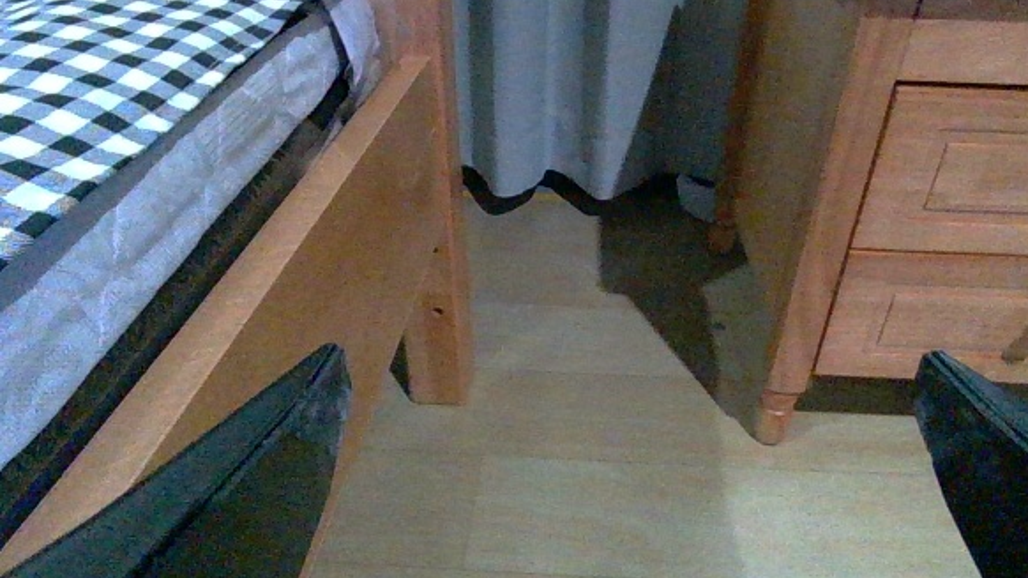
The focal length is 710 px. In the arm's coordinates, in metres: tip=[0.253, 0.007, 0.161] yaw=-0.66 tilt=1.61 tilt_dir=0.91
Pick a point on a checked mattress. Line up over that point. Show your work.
Checked mattress: pixel (143, 41)
Where the gripper would land: below the picture
Gap right in the picture ≈ -0.185 m
Gap up in the picture ≈ 0.219 m
Picture right, in the arm's axes = (cos(yaw), sin(yaw)) = (cos(-0.66), sin(-0.66)) = (0.790, -0.613)
Picture up, in the arm's axes = (-sin(yaw), cos(yaw)) = (0.613, 0.790)
Move = gap right · picture right + gap up · picture up = -0.185 · (0.790, -0.613) + 0.219 · (0.613, 0.790) = (-0.012, 0.286) m
Goal = tip + move = (0.253, 0.007) + (-0.012, 0.286) = (0.241, 0.293) m
Distance to move = √((-0.012)² + 0.286²) = 0.286 m
Lined up before moving (within 0.02 m)? 0.286 ≥ 0.02, so no
